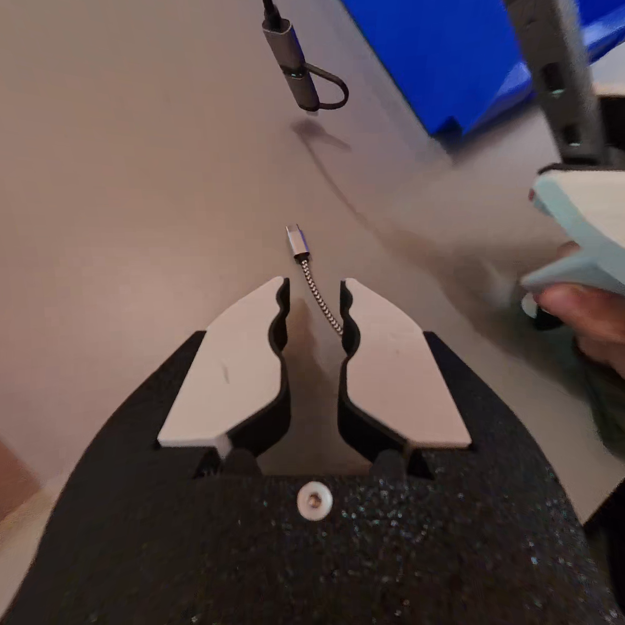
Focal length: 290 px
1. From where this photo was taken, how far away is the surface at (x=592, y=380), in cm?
It's 18.8 centimeters away.
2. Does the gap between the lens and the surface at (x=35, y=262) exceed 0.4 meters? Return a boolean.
false
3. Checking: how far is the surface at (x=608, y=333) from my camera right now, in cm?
Close to 11.3 centimeters.
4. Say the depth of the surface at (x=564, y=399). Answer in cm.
That's 20.1 centimeters.
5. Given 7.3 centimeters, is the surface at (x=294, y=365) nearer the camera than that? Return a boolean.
false
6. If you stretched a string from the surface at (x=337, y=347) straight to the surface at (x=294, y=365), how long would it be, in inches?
1.2 inches
